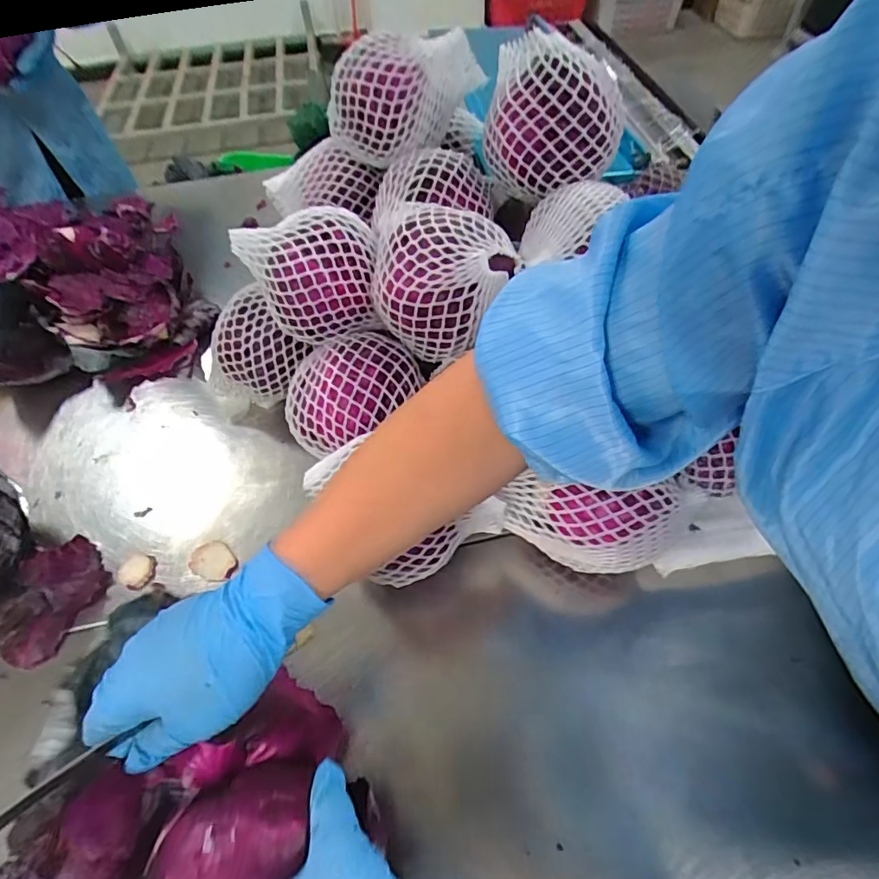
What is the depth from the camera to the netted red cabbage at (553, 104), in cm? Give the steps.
Opposite edges: (534, 28), (534, 203)
Real size across the view ≈ 16.3 cm
Size in the image = 203 - 28 = 175 px
Focal length ≈ 510 px
Depth = focal length * real size / size in the image = 510 * 16.3 / 175 = 47.5 cm
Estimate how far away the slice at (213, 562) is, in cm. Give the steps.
Opposite edges: (188, 562), (239, 562)
Real size across the view ≈ 4.8 cm
Size in the image = 239 - 188 = 51 px
Depth = focal length * real size / size in the image = 510 * 4.8 / 51 = 48.0 cm
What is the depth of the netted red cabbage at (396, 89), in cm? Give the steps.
Opposite edges: (331, 81), (483, 81)
Real size across the view ≈ 15.5 cm
Size in the image = 483 - 331 = 152 px
Depth = focal length * real size / size in the image = 510 * 15.5 / 152 = 52.0 cm
